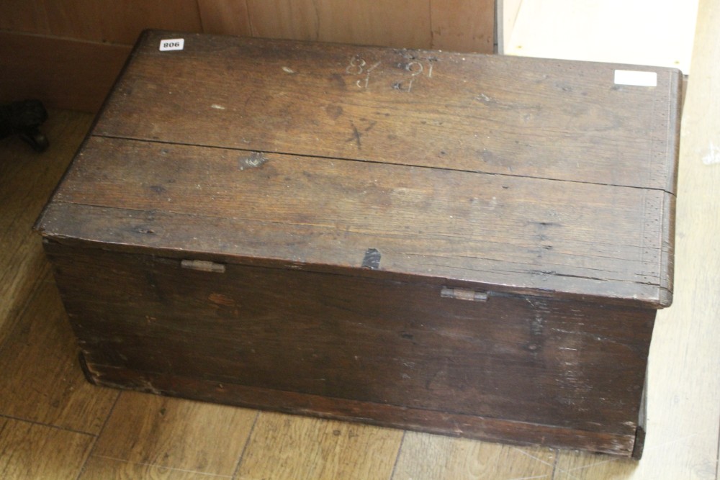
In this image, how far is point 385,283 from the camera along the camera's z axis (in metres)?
1.21

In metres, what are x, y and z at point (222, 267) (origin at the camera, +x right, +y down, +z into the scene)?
(-0.19, 0.04, 1.24)

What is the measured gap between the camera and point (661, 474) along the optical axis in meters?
1.37

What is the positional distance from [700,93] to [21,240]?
4.55 ft

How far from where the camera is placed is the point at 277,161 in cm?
132

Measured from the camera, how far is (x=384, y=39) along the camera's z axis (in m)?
1.58

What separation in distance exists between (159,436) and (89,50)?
0.82m

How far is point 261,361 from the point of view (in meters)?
1.39

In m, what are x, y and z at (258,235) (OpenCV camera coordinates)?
(-0.14, -0.01, 1.23)

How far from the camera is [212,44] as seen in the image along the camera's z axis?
1.50 metres

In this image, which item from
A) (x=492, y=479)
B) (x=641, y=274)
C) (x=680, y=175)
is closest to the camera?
(x=641, y=274)

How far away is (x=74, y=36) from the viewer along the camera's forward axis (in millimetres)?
1821

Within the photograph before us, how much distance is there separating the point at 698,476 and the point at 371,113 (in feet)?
2.40

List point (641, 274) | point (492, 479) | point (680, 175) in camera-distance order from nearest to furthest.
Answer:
point (641, 274), point (492, 479), point (680, 175)

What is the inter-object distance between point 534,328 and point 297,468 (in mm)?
447

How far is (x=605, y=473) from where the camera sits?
1.38 metres

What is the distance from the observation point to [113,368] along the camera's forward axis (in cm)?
148

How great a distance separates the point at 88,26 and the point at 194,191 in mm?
682

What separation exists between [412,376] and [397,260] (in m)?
0.25

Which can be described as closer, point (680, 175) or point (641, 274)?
point (641, 274)

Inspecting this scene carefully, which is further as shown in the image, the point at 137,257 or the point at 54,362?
the point at 54,362

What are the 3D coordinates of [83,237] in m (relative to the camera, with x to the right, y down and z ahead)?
(-0.38, 0.00, 1.24)

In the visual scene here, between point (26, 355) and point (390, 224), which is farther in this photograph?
point (26, 355)
